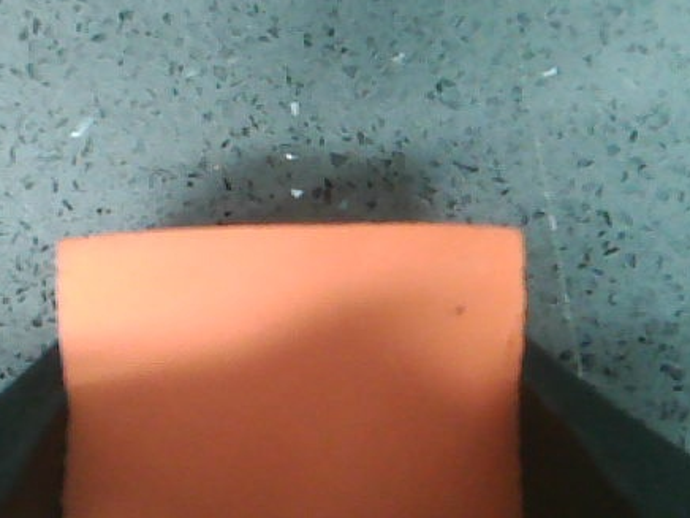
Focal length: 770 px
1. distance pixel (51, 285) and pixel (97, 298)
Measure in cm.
6.4 cm
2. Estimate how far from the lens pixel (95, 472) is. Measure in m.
0.096 m
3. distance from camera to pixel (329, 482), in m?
0.099 m
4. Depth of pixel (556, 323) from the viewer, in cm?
16.5 cm
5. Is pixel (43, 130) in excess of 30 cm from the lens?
nope
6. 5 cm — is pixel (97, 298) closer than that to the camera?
nope
